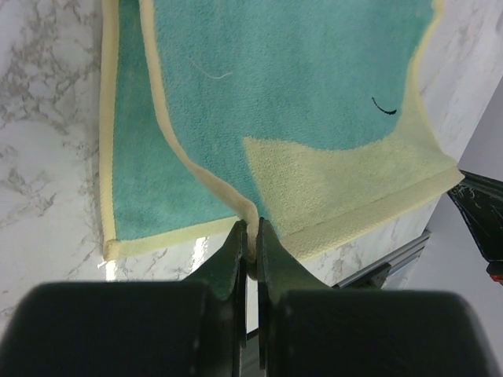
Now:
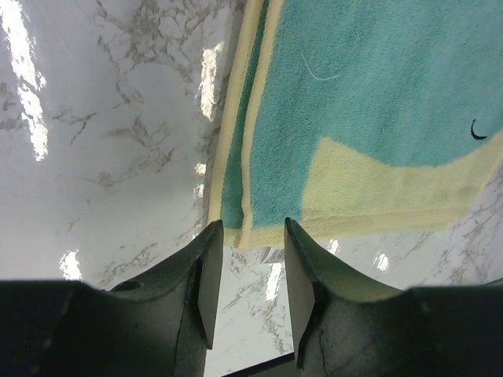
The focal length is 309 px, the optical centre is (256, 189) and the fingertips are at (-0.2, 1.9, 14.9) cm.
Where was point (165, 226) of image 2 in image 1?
[53, 264]
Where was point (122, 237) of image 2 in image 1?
[4, 282]
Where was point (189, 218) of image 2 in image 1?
[78, 254]
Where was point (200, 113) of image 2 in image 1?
[79, 160]
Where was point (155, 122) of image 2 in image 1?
[33, 172]
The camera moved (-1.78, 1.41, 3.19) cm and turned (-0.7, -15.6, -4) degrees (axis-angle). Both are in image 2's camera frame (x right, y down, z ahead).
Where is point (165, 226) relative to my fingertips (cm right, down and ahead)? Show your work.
Match in image 1: (53, 264)
Lens distortion: small
With the camera's turn undone = (53, 264) rotated by (0.7, 15.6, 4) degrees = (154, 241)
Disparity in y = 241 - 226 = 15 px
Pixels from centre = 241 - 189 = 52 px
Depth = (focal length * move down - pixels from centre * move ahead) / disparity = (309 * 1.41 - 52 * 3.19) / 15 = (435.69 - 165.88) / 15 = 269.81 / 15 = 18.0 cm
Right of the camera = (x - centre x) * depth / focal length = (165 - 256) * 18.0 / 309 = -5.3 cm
Down from the camera = (y - centre y) * depth / focal length = (226 - 189) * 18.0 / 309 = 2.2 cm
Offset = (right, down, depth) - fingertips = (-5.3, 2.2, 18.0) - (-0.2, 1.9, 14.9) = (-5.1, 0.3, 3.1) cm
If I closed now, would that point be between the fingertips? no
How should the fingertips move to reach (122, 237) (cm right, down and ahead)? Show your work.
Match in image 1: (4, 282)
Lens distortion: small
With the camera's turn undone = (4, 282) rotated by (0.7, 15.6, 4) degrees = (117, 251)
Disparity in y = 251 - 237 = 14 px
Pixels from centre = 251 - 189 = 62 px
Depth = (focal length * move down - pixels from centre * move ahead) / disparity = (309 * 1.41 - 62 * 3.19) / 14 = (435.69 - 197.78) / 14 = 237.91 / 14 = 17.0 cm
Right of the camera = (x - centre x) * depth / focal length = (122 - 256) * 17.0 / 309 = -7.4 cm
Down from the camera = (y - centre y) * depth / focal length = (237 - 189) * 17.0 / 309 = 2.6 cm
Offset = (right, down, depth) - fingertips = (-7.4, 2.6, 17.0) - (-0.2, 1.9, 14.9) = (-7.2, 0.7, 2.1) cm
If I closed now, would that point be between the fingertips? no
